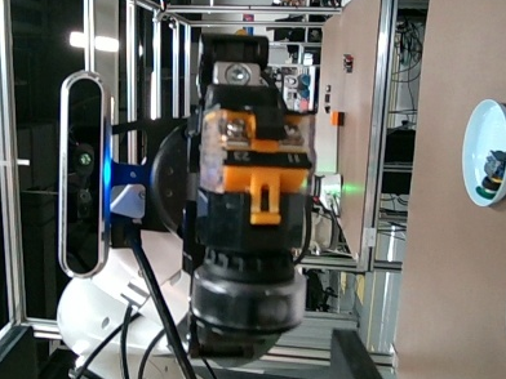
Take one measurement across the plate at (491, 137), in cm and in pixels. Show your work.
True size ≈ 17.2 cm
Edges: (490, 99), (490, 204)
Apparent size = 204 - 99 = 105 px
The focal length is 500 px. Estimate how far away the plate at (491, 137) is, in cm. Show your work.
Distance = focal length * true size / apparent size = 500 * 17.2 / 105 = 81.9 cm
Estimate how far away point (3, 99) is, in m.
1.394
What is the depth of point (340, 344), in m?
0.136
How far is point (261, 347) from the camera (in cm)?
19.6
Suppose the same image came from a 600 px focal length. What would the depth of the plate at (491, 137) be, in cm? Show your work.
Distance = focal length * true size / apparent size = 600 * 17.2 / 105 = 98.3 cm
